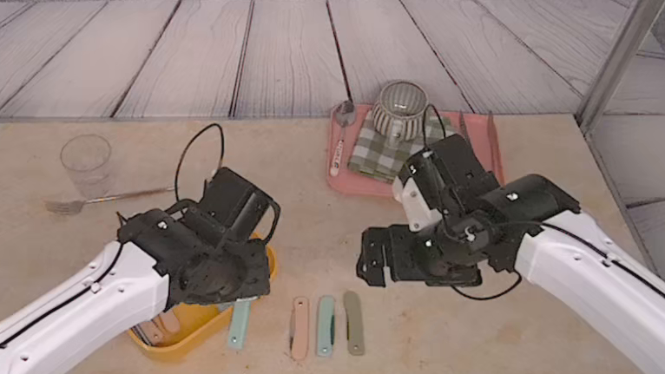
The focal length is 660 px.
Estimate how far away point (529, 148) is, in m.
1.194
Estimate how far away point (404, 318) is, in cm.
97.3
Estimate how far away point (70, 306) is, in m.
0.507
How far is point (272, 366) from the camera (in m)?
0.923
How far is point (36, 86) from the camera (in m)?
1.216
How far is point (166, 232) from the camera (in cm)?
58.8
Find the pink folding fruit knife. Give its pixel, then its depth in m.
(299, 334), 0.951 m
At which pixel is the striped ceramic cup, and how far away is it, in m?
(401, 108), 1.221 m
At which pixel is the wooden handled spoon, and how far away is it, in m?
(69, 207), 1.099 m
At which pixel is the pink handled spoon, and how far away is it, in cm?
(345, 111), 123.1 cm
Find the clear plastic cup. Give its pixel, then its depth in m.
(88, 156), 1.125 m
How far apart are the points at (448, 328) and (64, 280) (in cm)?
64.0
